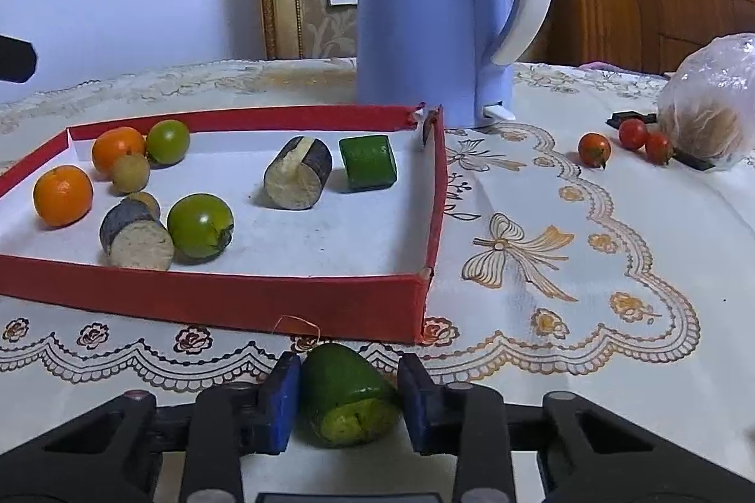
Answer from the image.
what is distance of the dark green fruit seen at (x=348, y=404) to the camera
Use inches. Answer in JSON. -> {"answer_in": 4.8}
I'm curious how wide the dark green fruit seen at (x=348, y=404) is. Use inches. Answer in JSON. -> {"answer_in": 1.3}
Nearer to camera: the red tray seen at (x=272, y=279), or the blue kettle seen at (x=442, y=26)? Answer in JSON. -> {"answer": "red tray"}
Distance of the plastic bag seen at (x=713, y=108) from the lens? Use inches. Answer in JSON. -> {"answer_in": 10.8}
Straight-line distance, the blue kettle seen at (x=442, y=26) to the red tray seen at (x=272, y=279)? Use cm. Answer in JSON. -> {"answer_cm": 26.9}
